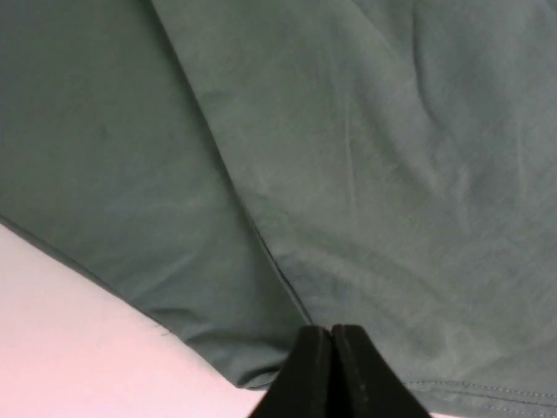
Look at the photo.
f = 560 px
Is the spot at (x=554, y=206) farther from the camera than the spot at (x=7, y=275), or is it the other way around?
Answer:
the spot at (x=7, y=275)
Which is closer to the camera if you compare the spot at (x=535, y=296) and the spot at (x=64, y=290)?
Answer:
the spot at (x=535, y=296)
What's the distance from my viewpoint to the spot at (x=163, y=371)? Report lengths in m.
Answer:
0.224 m
